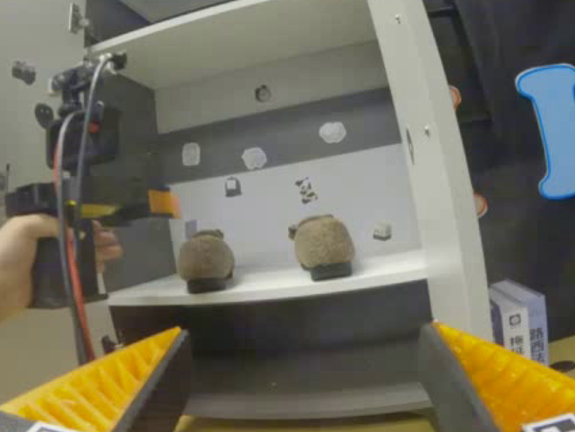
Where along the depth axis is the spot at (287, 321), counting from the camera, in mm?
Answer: 833 mm
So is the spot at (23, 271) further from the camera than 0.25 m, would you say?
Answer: Yep
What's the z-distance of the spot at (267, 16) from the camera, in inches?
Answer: 24.7 in
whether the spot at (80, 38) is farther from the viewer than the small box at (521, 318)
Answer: Yep
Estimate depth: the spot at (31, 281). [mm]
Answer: 340 mm
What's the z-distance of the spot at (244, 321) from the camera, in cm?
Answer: 85.1 cm
